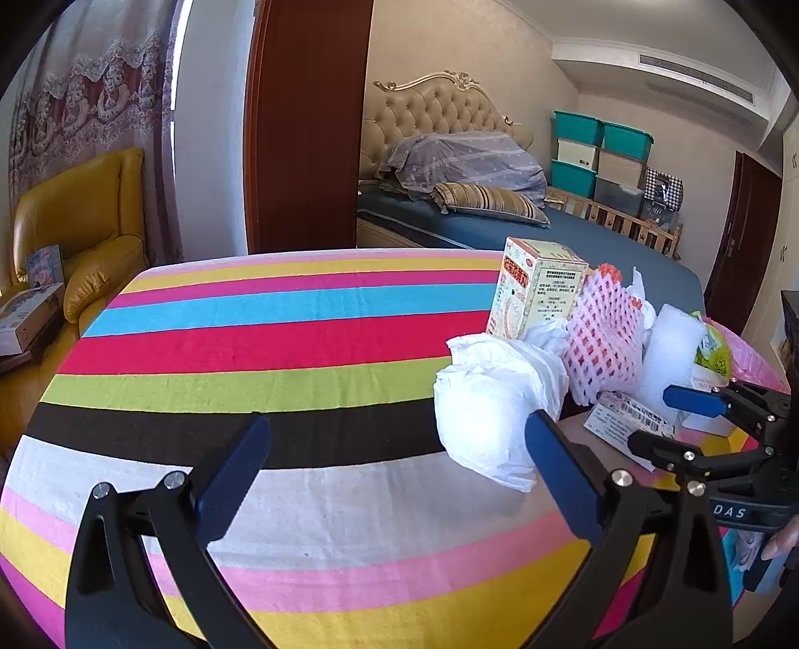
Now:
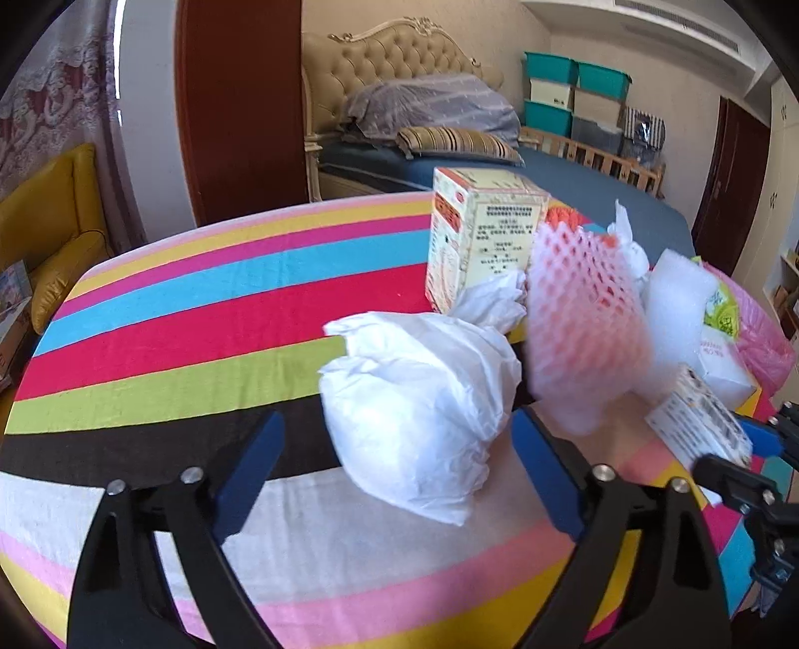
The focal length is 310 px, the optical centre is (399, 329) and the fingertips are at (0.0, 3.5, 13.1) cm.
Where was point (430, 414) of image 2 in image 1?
[520, 401]
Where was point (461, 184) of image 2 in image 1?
[530, 253]
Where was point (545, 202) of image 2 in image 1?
[584, 269]
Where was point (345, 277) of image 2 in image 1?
[420, 315]
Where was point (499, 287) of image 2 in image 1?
[551, 328]
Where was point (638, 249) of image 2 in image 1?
[649, 307]
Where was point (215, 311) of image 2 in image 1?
[302, 328]
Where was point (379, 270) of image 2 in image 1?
[450, 312]
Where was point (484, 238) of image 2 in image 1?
[542, 293]
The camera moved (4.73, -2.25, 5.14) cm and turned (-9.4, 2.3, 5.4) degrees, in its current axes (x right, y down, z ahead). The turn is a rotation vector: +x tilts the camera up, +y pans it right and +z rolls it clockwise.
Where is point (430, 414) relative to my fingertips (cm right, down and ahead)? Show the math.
Match in image 1: (520, 401)
Lens distortion: too large to triangulate
Estimated depth: about 10.2 cm
Right of the camera = (x - centre x) * depth / focal length = (430 - 399) * 10.2 / 310 = 1.0 cm
Down from the camera = (y - centre y) * depth / focal length = (414 - 329) * 10.2 / 310 = 2.8 cm
From the fingertips = (right, down, depth) - fingertips = (1.0, 2.8, 10.2) - (0.0, 3.5, 13.1) = (1.0, -0.7, -2.9) cm
Between the fingers? maybe
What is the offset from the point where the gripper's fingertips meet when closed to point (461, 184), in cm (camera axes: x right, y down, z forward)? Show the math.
Match in image 1: (530, 253)
Lens distortion: too large to triangulate
Estimated depth: about 14.1 cm
Right of the camera: about 3.1 cm
Down from the camera: about -7.3 cm
From the fingertips = (right, down, depth) - fingertips = (3.1, -7.3, 14.1) - (0.0, 3.5, 13.1) = (3.1, -10.8, 1.0) cm
Between the fingers? no
